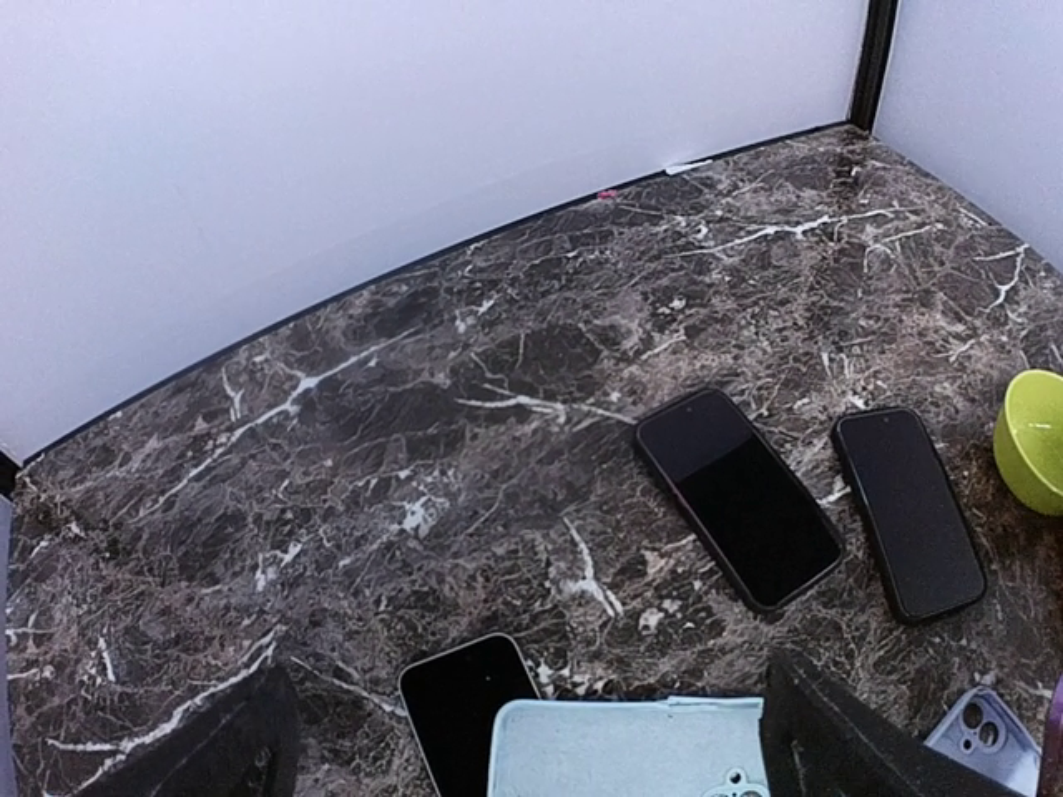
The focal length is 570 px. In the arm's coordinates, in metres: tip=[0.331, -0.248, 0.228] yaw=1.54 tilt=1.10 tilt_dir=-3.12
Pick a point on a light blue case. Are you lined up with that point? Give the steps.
Light blue case: pixel (676, 746)
Going straight down, the gripper lands at: (567, 760)
Gap right in the image ≈ 0.056 m
Gap up in the image ≈ 0.003 m
Image right, in the arm's axes = (cos(yaw), sin(yaw)) = (cos(1.54), sin(1.54)) = (0.031, 1.000)
Image up, in the arm's axes = (-sin(yaw), cos(yaw)) = (-1.000, 0.031)
Move = gap right × image right + gap up × image up = 0.056 × (0.031, 1.000) + 0.003 × (-1.000, 0.031) = (-0.001, 0.056) m
New position = tip + move = (0.331, -0.248) + (-0.001, 0.056) = (0.330, -0.192) m
Distance to move = √((-0.001)² + 0.056²) = 0.056 m
Lined up (within 0.02 m)? 0.056 ≥ 0.02, so no
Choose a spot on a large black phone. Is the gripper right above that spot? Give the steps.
Large black phone: pixel (751, 510)
Going straight down, the gripper lands at: (567, 760)
Gap right in the image ≈ 0.118 m
Gap up in the image ≈ 0.136 m
Image right, in the arm's axes = (cos(yaw), sin(yaw)) = (cos(1.54), sin(1.54)) = (0.031, 1.000)
Image up, in the arm's axes = (-sin(yaw), cos(yaw)) = (-1.000, 0.031)
Move = gap right × image right + gap up × image up = 0.118 × (0.031, 1.000) + 0.136 × (-1.000, 0.031) = (-0.132, 0.122) m
New position = tip + move = (0.331, -0.248) + (-0.132, 0.122) = (0.199, -0.126) m
Distance to move = √((-0.132)² + 0.122²) = 0.180 m
Lined up (within 0.02 m)? 0.180 ≥ 0.02, so no
